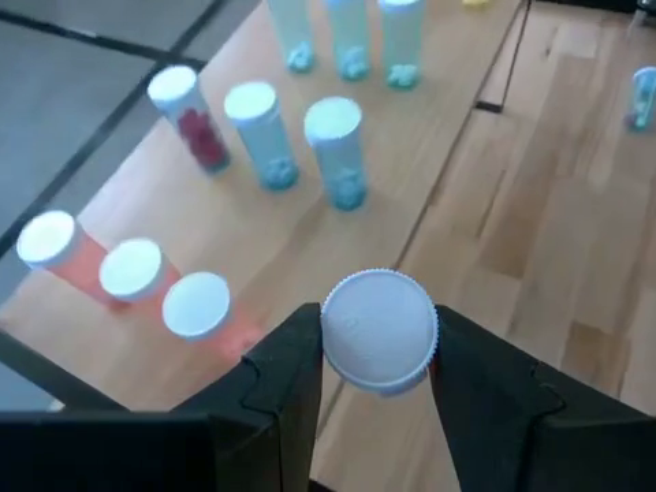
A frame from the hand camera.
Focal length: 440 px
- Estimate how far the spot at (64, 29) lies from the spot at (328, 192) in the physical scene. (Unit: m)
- 2.554 meters
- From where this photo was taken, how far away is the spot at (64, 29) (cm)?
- 219.4 centimeters
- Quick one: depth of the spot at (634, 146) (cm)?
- 40.7 centimeters
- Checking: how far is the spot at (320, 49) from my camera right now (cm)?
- 31.8 centimeters
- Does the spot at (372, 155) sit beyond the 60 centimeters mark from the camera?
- nope
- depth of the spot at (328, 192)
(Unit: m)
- 0.243 meters
